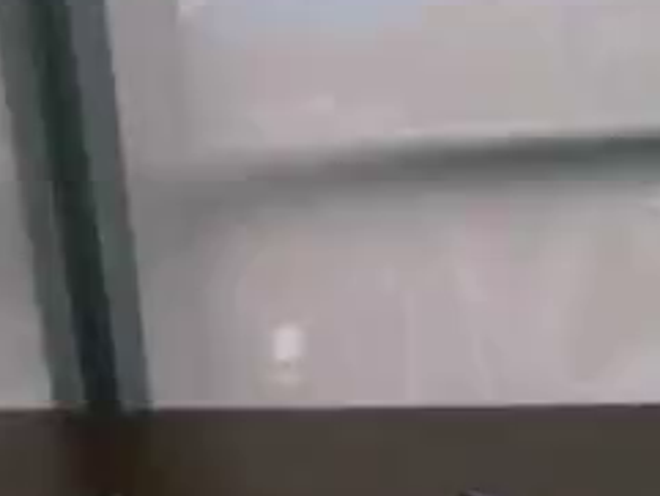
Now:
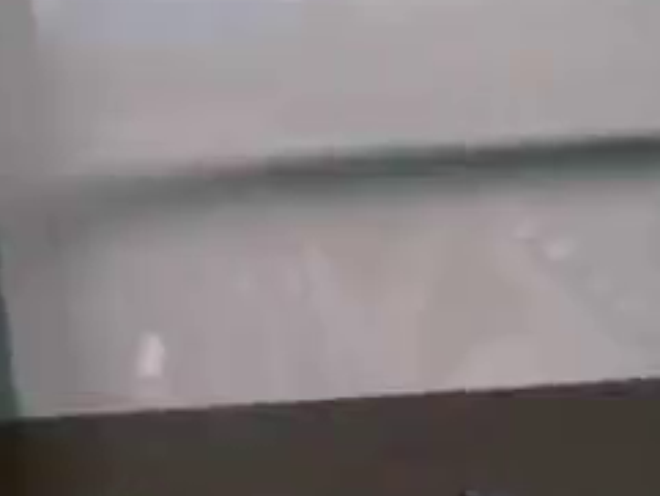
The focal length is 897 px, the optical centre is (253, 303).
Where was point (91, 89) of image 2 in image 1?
[230, 75]
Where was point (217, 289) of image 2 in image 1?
[353, 282]
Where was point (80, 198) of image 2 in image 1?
[217, 187]
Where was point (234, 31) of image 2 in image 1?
[378, 15]
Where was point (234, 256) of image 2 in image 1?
[371, 249]
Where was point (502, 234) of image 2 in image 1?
out of view
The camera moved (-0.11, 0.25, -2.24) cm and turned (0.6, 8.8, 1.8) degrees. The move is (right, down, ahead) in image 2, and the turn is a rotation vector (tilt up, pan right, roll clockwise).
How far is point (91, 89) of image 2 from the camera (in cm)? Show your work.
Same point in image 1: (230, 75)
Lens distortion: small
Corrected for the turn = (230, 75) rotated by (-0.6, -8.8, -1.8) degrees = (84, 84)
Shift in x = 84 - 91 = -7 px, too small to triangulate
Depth ≈ 77.6 cm
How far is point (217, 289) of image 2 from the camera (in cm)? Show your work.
Same point in image 1: (353, 282)
Lens distortion: small
Corrected for the turn = (353, 282) rotated by (-0.6, -8.8, -1.8) degrees = (214, 291)
Shift in x = 214 - 217 = -3 px, too small to triangulate
Depth ≈ 83.2 cm
